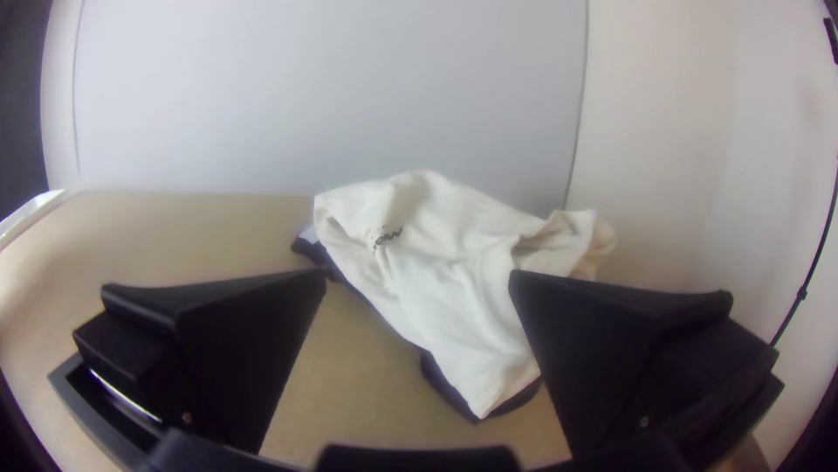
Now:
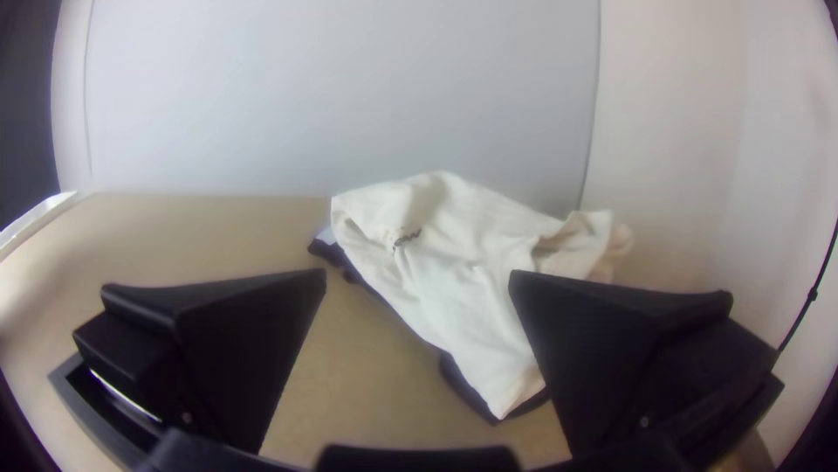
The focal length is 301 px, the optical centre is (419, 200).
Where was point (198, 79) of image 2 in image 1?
[185, 77]
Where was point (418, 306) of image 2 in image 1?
[399, 305]
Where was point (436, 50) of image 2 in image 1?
[422, 49]
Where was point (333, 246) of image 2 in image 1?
[315, 244]
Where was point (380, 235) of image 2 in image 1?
[361, 234]
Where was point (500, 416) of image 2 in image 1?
[481, 415]
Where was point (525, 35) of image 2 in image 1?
[511, 35]
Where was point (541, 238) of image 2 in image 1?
[522, 237]
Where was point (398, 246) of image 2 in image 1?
[379, 244]
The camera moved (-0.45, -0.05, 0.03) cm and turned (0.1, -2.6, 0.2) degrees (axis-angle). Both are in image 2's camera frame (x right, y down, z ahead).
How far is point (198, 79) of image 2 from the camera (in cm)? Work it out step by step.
Same point in image 1: (185, 77)
Lens distortion: too large to triangulate
Estimated depth: about 60.8 cm
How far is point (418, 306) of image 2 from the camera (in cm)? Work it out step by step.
Same point in image 1: (399, 305)
Lens distortion: small
Corrected for the turn = (399, 305) rotated by (-0.1, 2.6, -0.2) degrees = (413, 305)
Disparity in x = 413 - 418 = -5 px, too small to triangulate
Estimated depth: about 23.1 cm
